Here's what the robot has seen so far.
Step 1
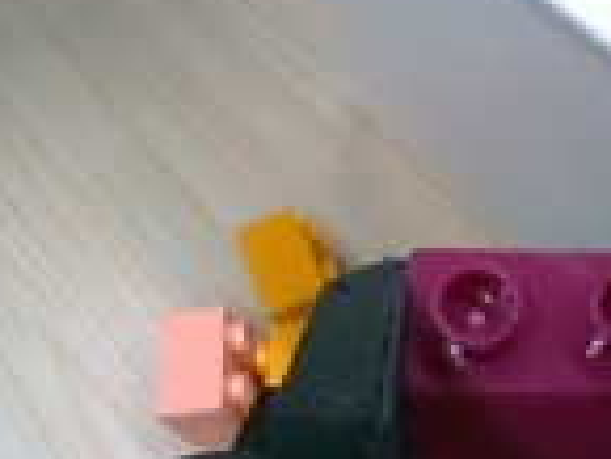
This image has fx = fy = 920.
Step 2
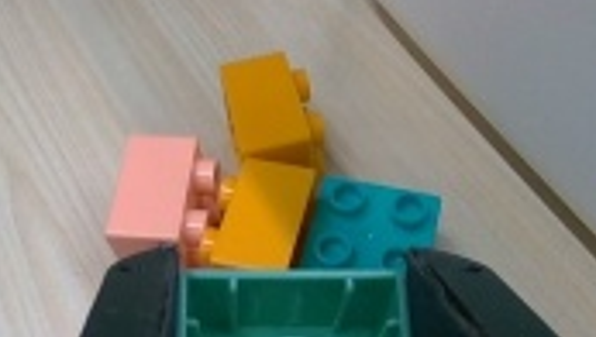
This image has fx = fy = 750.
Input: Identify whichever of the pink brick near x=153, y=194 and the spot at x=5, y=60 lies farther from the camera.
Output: the spot at x=5, y=60
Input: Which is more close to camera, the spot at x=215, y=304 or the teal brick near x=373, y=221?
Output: the spot at x=215, y=304
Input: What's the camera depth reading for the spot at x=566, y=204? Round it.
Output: around 21 centimetres
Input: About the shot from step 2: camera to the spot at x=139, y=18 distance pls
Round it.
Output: around 27 centimetres
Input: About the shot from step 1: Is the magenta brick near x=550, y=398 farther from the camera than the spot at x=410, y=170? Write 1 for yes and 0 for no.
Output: 0
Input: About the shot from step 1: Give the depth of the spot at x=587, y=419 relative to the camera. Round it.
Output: around 9 centimetres
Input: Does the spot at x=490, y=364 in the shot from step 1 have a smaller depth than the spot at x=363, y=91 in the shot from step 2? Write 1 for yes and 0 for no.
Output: 1
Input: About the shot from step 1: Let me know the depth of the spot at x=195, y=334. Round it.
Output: around 27 centimetres
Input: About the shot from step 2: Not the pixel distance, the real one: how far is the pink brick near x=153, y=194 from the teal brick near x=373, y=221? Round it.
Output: around 6 centimetres
